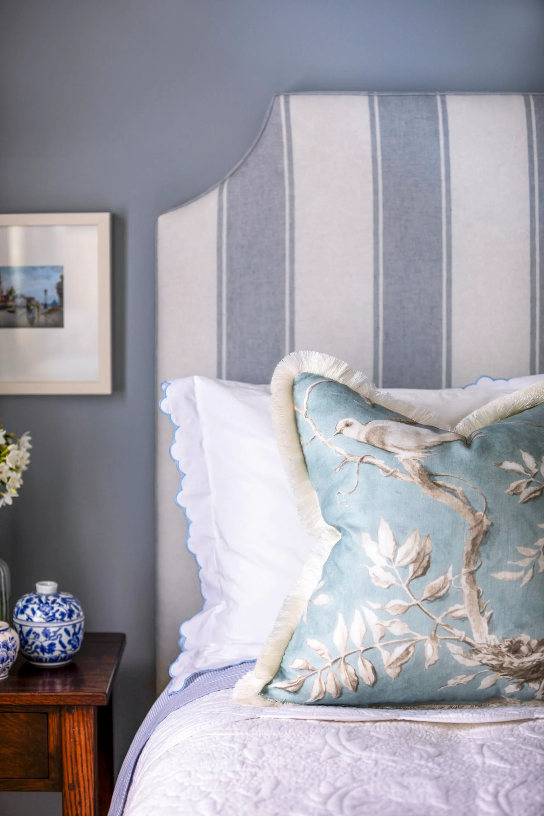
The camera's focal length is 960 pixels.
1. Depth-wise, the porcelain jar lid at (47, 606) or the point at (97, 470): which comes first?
porcelain jar lid at (47, 606)
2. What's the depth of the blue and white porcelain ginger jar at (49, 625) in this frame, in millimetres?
1623
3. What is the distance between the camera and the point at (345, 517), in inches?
51.4
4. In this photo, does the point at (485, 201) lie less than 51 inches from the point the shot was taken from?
No
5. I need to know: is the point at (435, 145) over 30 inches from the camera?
Yes
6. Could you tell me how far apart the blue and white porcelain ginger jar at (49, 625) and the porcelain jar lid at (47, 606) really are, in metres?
0.032
